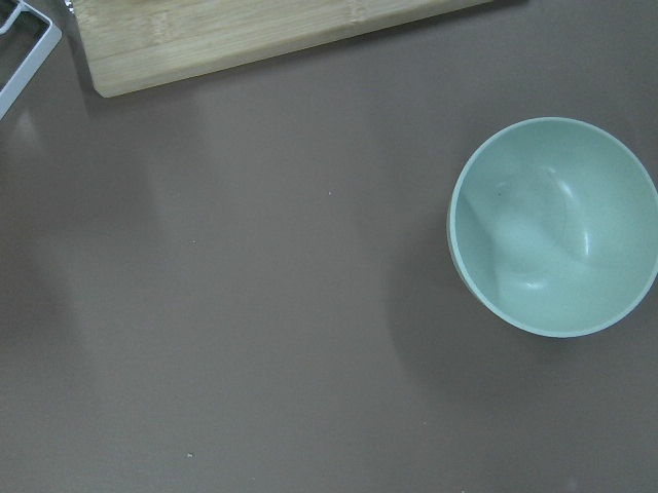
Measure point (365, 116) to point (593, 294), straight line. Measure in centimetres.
19
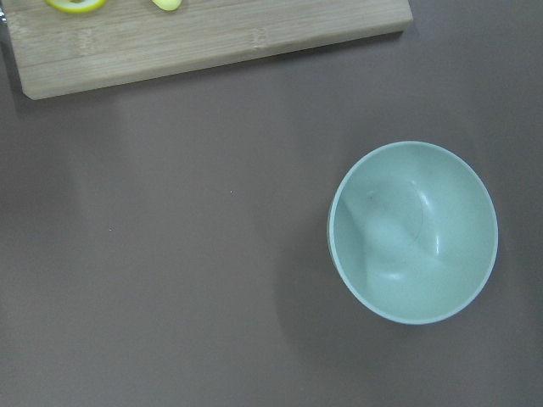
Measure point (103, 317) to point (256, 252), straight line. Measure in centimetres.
13
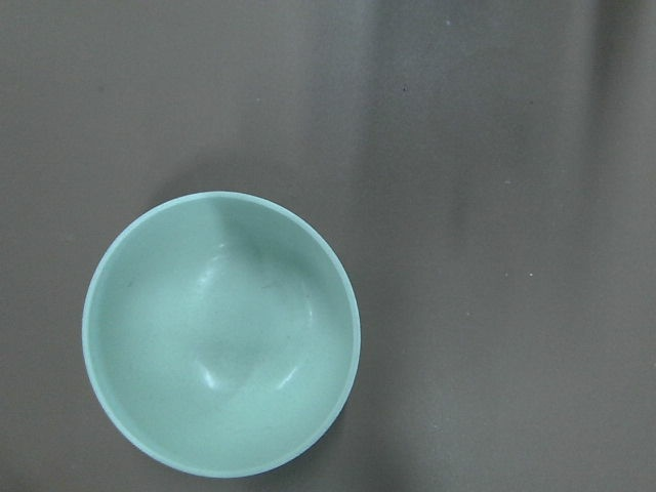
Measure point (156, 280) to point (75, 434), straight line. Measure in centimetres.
12
